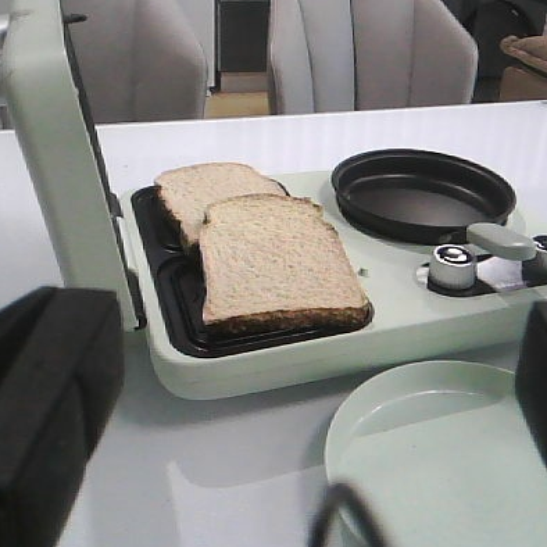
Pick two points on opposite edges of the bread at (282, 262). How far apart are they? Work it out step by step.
Real size ≈ 10.1 cm
Endpoints: (203, 265), (348, 260)
Size in pixels = √((348 - 203)² + (265 - 260)²) = 145 px
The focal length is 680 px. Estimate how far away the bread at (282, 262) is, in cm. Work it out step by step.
Depth = focal length × real size / size in pixels = 680 × 10.1 / 145 = 47.4 cm
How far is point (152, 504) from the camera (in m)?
0.382
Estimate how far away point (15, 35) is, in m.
0.355
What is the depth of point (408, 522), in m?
0.377
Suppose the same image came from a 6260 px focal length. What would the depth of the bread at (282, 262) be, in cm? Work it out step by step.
Depth = focal length × real size / size in pixels = 6260 × 10.1 / 145 = 436.0 cm
